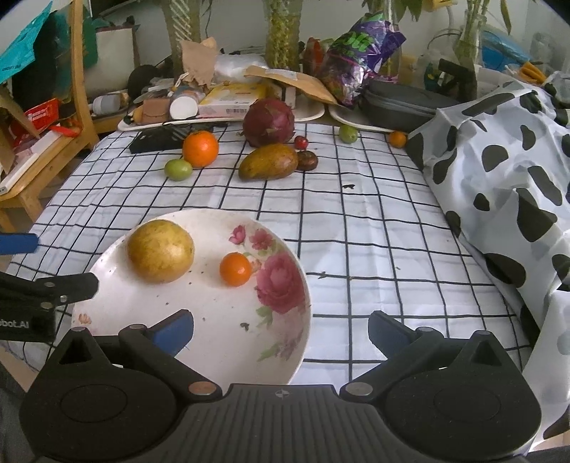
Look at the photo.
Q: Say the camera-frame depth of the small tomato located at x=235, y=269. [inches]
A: 8.3 in
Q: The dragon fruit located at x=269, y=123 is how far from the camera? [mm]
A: 329 mm
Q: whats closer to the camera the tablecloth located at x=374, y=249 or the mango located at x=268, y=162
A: the tablecloth
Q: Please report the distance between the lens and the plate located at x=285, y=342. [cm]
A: 18.3 cm
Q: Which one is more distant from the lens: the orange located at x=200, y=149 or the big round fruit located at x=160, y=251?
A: the orange
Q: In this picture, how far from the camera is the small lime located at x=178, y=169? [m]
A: 0.317 m
